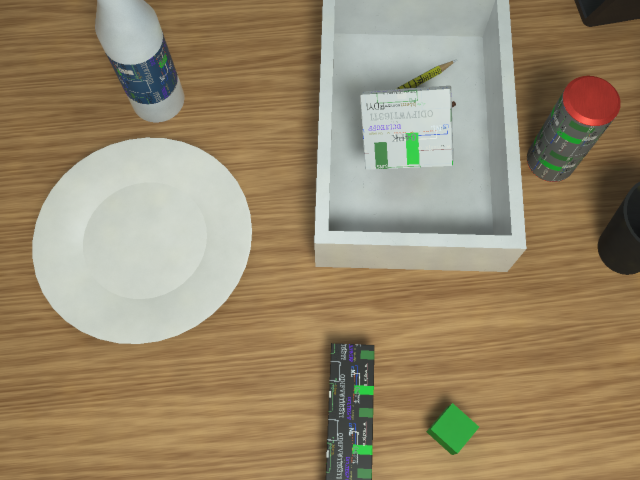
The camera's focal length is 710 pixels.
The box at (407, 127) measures 0.085 m across.
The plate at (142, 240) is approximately 0.226 m in width.
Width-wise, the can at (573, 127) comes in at 0.051 m.
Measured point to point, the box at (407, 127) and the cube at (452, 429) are 0.286 m apart.
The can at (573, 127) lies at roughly 0.664 m from the camera.
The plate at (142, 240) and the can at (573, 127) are 0.446 m apart.
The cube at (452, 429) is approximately 0.033 m in width.
